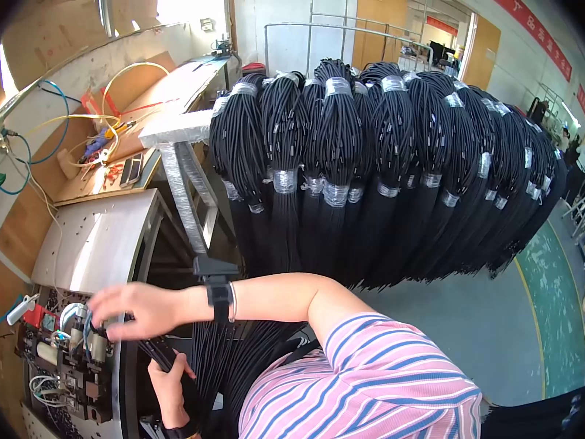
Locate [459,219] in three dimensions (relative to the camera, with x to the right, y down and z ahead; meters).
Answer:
(0.465, -0.004, 0.498)

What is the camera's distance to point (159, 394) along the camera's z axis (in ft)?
0.802

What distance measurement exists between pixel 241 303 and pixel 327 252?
0.379 metres

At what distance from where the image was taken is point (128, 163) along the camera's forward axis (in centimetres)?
90.5

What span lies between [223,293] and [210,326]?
33.9 cm

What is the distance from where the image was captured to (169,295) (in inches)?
9.96

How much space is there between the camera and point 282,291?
312mm

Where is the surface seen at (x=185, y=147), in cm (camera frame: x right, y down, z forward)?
(-31.1, -21.0, 57.8)

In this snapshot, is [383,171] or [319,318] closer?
[319,318]

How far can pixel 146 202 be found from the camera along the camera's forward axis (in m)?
0.589

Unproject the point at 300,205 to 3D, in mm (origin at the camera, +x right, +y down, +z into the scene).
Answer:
(20, -35, 554)

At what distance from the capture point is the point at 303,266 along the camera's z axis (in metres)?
0.708

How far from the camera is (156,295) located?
0.238 metres

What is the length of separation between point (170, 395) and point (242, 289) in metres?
0.241

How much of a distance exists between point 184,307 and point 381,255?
52.4 centimetres

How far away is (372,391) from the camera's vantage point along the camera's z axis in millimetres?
136

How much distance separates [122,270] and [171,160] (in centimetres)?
31.6

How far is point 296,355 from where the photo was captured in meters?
0.440

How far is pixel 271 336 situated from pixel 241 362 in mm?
107
